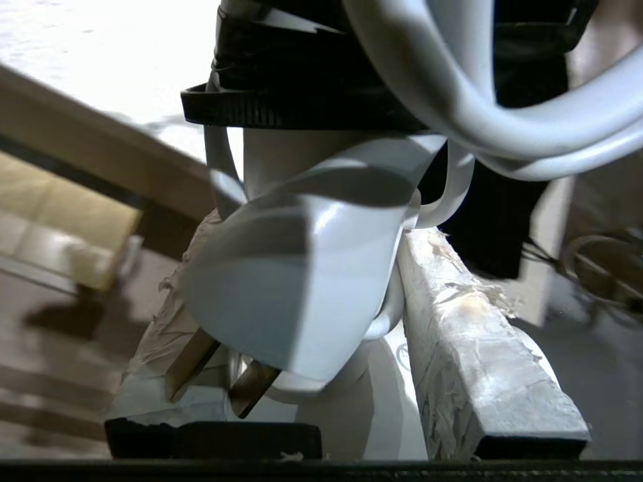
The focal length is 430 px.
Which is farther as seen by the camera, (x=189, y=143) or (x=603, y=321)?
(x=603, y=321)

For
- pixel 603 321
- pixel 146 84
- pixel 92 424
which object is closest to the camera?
pixel 146 84

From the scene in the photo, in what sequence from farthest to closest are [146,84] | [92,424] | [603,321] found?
[603,321] > [92,424] > [146,84]

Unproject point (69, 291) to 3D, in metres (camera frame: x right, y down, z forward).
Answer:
(-0.451, 0.090, 0.731)

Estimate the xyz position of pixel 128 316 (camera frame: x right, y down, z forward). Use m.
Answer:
(-0.365, 0.143, 0.783)

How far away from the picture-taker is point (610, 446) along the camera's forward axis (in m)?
1.028

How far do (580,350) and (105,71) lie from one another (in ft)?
3.565

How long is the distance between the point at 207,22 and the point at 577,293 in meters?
0.923

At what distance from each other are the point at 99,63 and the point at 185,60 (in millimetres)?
58

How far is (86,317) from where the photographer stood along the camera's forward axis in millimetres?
746

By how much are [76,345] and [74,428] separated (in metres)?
0.161

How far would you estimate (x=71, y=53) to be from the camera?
26.5 centimetres

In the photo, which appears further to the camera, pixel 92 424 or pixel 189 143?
pixel 92 424

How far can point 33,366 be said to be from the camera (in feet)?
2.300

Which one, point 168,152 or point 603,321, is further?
point 603,321

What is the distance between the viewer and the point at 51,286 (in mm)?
714

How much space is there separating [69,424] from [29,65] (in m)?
0.583

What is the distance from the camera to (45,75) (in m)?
0.256

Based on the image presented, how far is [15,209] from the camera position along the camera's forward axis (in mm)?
872

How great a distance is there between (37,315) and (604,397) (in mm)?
1203

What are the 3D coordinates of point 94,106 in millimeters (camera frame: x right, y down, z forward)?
(-149, -89, 271)

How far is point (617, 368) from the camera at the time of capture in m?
1.025

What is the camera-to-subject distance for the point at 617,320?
1.015m
